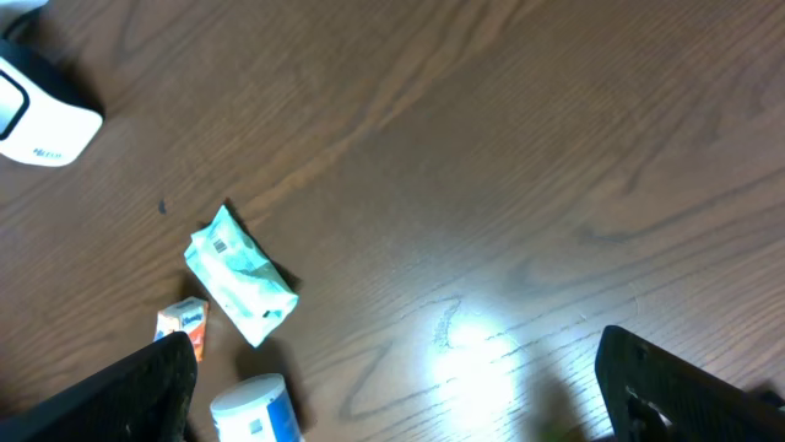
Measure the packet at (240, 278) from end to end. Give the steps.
Real size ≈ 12.9 cm
Edges: (202, 230), (277, 324)
Size in pixels = √((277 - 202)² + (324 - 230)²) = 120 px
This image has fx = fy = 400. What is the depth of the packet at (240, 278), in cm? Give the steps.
Distance = focal length × real size / size in pixels = 400 × 12.9 / 120 = 43.0 cm
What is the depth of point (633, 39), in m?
0.326
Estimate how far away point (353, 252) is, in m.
0.404
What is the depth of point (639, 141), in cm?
33.5
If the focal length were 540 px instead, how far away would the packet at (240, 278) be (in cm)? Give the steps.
Distance = focal length × real size / size in pixels = 540 × 12.9 / 120 = 58.0 cm
